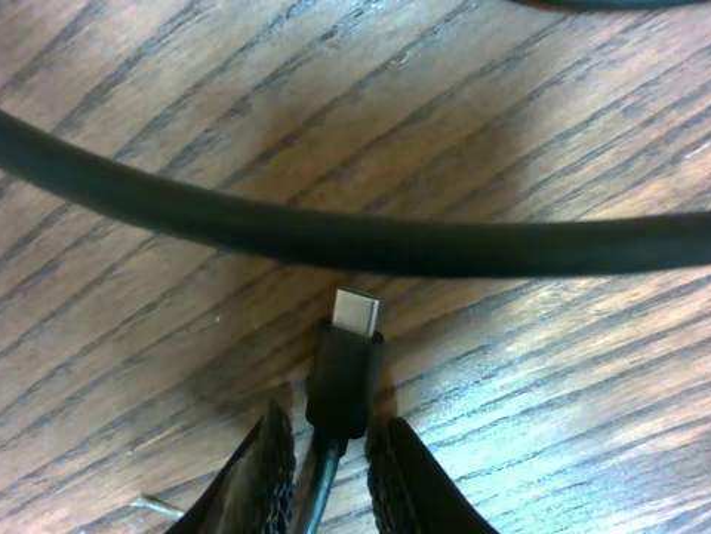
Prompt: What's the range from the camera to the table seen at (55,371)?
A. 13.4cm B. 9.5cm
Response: B

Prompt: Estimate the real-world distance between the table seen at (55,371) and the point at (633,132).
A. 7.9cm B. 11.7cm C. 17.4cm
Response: B

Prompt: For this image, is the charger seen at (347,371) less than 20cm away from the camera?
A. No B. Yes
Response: B

